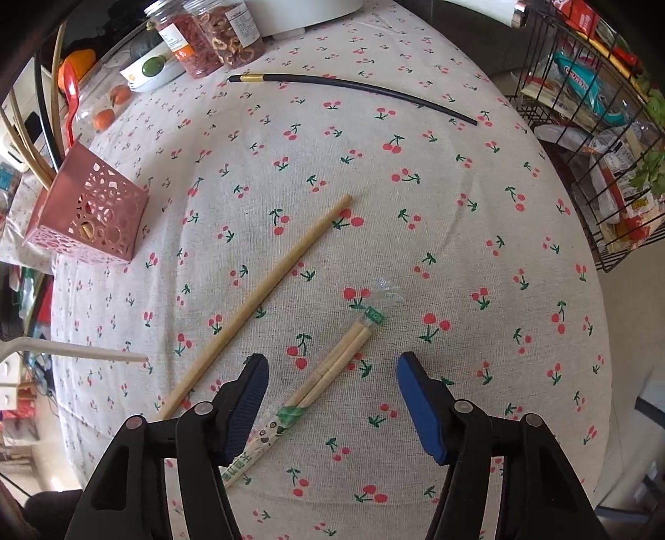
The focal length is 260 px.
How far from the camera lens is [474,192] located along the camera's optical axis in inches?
5.14

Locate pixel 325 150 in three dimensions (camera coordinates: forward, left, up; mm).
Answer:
(153, 6, 96)

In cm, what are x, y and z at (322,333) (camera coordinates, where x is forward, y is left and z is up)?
(13.0, 0.6, -2.1)

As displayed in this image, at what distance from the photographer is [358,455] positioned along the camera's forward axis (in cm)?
11.2

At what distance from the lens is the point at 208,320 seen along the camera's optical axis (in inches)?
5.63

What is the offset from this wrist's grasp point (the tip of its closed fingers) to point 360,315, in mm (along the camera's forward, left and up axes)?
(0, -12, 25)

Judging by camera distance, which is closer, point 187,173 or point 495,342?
point 495,342

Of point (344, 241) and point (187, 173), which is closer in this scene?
point (344, 241)

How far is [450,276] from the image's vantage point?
0.125 metres

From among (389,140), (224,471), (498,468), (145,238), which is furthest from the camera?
(145,238)

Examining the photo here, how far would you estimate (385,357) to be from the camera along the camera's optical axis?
123 mm

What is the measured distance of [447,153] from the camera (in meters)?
0.138

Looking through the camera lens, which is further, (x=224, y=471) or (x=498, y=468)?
(x=224, y=471)

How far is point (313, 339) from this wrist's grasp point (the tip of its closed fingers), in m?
0.017

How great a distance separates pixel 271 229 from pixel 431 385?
12.0cm

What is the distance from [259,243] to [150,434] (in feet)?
0.387

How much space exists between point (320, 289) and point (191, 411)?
0.088 meters

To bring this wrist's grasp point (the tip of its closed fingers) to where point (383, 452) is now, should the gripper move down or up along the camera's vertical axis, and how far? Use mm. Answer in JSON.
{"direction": "down", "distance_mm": 45}

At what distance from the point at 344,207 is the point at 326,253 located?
2.9cm

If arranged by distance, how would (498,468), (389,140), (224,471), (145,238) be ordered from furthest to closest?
(145,238), (389,140), (224,471), (498,468)

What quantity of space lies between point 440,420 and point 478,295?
7.7 cm

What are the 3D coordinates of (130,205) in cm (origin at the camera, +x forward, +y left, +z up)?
(15.9, 17.5, 7.5)

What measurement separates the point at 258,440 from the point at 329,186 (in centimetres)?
15.5

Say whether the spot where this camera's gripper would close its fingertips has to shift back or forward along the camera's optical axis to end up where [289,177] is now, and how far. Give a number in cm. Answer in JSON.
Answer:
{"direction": "forward", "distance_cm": 2.4}

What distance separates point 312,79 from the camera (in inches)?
6.53

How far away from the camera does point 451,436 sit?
0.065 m

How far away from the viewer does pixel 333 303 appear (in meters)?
0.133
